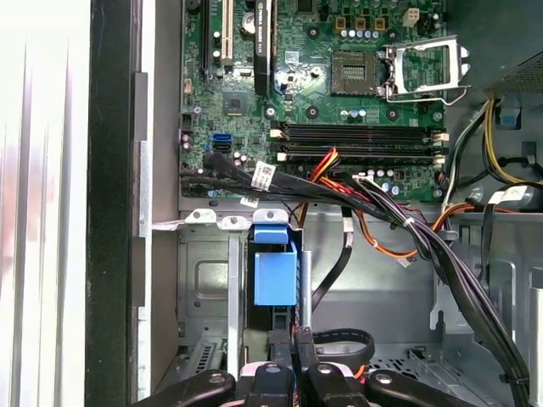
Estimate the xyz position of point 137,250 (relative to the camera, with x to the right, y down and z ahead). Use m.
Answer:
(-0.061, 0.020, 0.153)

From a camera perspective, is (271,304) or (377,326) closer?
(271,304)

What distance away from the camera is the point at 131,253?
0.496 ft

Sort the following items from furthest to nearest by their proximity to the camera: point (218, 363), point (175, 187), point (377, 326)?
1. point (377, 326)
2. point (175, 187)
3. point (218, 363)

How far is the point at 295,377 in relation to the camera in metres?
0.119

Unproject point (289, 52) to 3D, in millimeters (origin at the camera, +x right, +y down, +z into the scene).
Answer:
(18, -142, 309)

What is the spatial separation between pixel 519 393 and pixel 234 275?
0.179 meters

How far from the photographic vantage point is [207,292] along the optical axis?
31.8cm

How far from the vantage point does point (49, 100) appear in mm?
318

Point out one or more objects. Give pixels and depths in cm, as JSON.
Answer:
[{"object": "disk", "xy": [274, 273], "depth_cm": 16.7}]

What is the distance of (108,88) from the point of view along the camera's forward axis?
0.148m

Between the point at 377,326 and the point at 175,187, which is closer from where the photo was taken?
the point at 175,187

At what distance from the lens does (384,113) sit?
1.023 ft

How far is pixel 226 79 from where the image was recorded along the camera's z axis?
30.7 centimetres

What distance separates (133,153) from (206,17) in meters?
0.205

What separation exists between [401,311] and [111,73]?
314mm

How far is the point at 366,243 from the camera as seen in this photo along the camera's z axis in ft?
1.075

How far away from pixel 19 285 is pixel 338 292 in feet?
0.998
